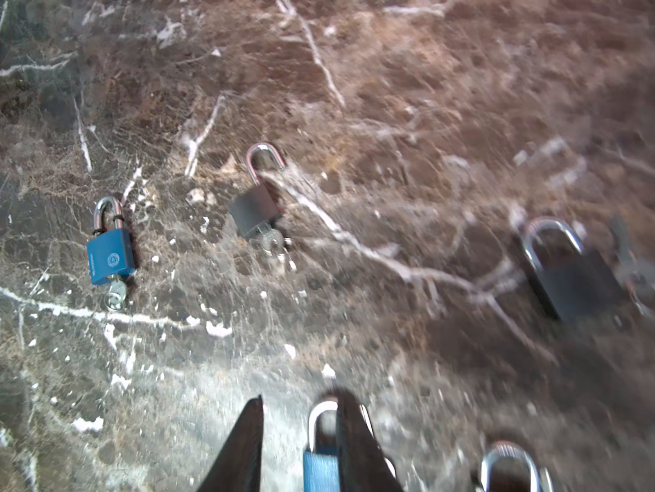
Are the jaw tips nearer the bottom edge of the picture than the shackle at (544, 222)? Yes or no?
yes
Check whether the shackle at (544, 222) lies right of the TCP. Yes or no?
yes
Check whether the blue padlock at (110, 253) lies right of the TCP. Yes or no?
no
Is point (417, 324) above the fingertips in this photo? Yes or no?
yes
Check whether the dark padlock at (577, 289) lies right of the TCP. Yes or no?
yes
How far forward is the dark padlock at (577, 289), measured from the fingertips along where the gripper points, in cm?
5.6 centimetres
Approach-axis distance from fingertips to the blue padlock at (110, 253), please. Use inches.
5.6 inches
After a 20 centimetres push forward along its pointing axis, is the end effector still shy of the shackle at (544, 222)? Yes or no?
no
